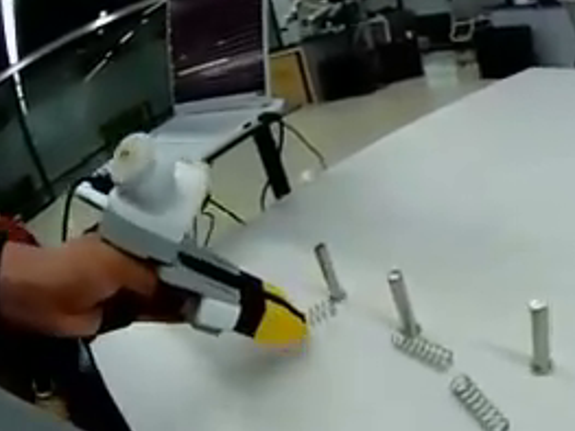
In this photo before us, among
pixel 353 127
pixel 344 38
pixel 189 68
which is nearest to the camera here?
pixel 189 68

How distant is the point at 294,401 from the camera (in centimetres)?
34.1

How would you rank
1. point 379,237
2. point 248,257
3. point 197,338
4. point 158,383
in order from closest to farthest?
point 158,383 → point 197,338 → point 379,237 → point 248,257

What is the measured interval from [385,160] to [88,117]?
5824 millimetres

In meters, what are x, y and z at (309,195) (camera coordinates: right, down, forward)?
(0.033, -0.029, 0.708)

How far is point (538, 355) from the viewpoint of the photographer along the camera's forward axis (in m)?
0.261

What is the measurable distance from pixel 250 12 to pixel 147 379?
466 millimetres

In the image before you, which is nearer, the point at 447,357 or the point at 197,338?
the point at 447,357

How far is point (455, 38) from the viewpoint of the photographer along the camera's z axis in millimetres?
5135

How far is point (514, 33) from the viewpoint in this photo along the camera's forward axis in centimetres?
397.1

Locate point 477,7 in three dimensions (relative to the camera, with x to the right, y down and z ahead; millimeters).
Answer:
(2057, -2658, 4989)

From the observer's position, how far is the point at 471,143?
69.5 centimetres

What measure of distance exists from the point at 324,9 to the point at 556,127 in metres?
5.299

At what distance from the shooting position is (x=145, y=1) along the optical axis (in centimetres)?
566.0

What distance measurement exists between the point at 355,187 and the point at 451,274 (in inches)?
11.39

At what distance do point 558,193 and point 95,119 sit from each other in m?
6.102

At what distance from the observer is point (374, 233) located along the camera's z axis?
52.9cm

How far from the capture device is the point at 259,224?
2.225ft

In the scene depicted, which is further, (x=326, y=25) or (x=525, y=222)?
(x=326, y=25)

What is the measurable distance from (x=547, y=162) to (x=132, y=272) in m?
0.519

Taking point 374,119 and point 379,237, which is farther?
point 374,119

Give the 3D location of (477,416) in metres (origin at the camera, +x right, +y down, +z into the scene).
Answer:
(0.117, 0.128, 0.255)

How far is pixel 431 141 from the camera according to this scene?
2.476ft
